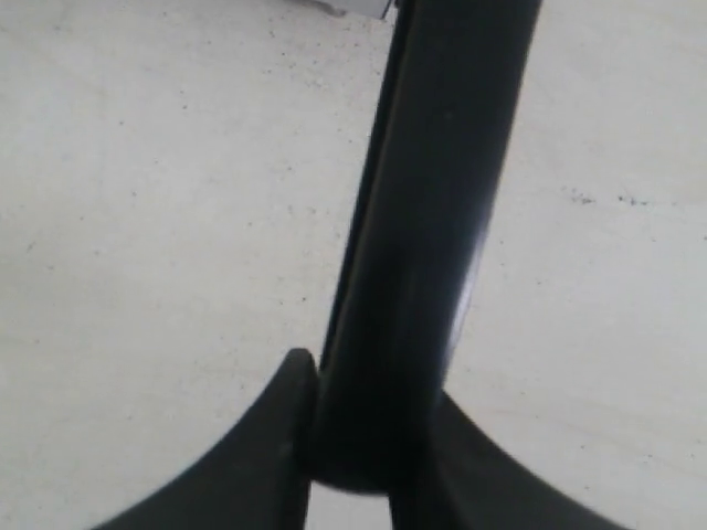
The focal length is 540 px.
Prompt: the depth at point (282, 240)? Round it.
Response: 6 inches

Prompt: From where this photo was taken, how far away is point (193, 215)? Round it.
Response: 6 inches

Prompt: Please give distance of point (193, 215) from point (282, 240). Round it.
Response: 1 inch

